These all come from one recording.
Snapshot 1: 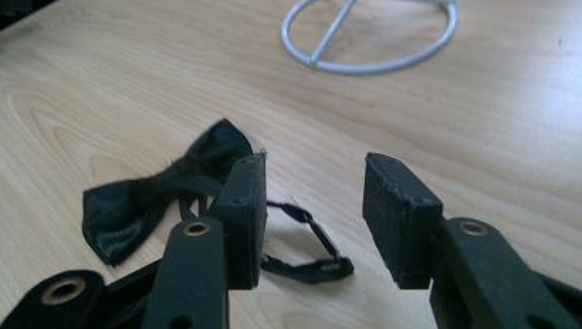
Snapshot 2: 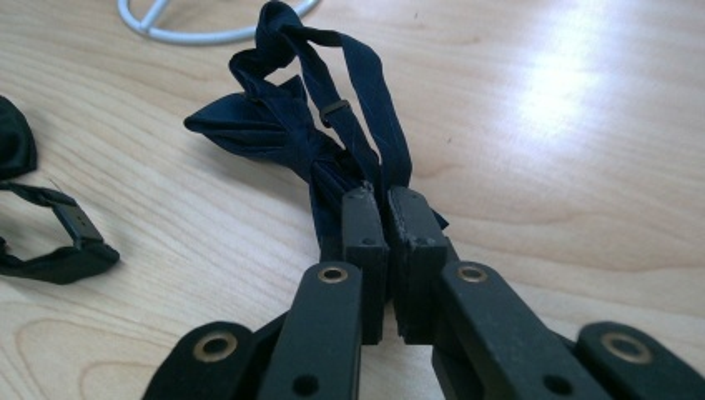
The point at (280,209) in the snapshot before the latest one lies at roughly 16.2 centimetres from the camera.
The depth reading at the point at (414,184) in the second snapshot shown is 14.9 centimetres.
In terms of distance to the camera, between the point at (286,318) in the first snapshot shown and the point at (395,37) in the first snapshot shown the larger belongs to the point at (395,37) in the first snapshot shown.
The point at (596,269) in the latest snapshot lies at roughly 12.6 centimetres from the camera.
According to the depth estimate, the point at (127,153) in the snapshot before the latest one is 20.8 centimetres from the camera.
